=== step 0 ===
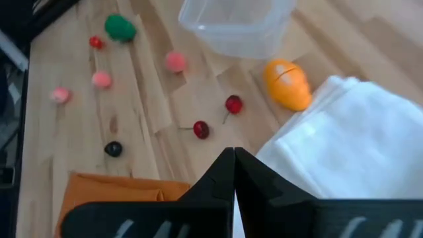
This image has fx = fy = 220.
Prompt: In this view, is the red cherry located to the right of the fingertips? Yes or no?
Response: no

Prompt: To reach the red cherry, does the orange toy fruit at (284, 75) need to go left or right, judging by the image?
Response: left

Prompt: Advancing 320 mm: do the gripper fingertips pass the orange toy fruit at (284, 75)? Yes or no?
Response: yes

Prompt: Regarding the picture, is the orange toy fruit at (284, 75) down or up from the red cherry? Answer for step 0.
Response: up

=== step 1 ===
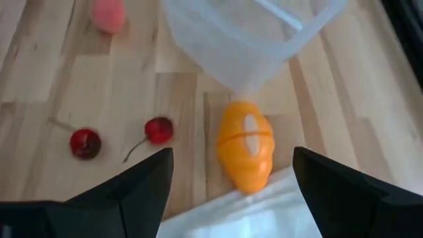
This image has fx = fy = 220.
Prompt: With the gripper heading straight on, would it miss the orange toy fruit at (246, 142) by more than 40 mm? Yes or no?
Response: no

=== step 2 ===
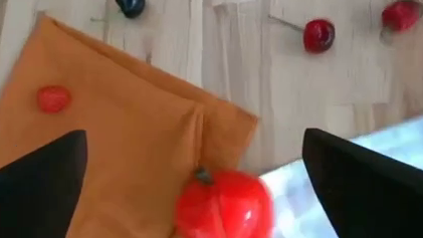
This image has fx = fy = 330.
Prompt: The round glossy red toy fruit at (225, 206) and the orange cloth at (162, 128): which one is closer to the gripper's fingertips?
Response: the round glossy red toy fruit

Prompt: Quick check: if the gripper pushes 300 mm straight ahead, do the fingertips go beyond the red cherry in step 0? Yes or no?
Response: yes

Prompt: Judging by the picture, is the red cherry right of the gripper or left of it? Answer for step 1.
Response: left

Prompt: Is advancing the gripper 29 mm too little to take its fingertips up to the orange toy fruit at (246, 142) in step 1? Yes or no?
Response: yes

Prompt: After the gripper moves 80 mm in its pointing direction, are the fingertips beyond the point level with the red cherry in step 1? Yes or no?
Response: yes

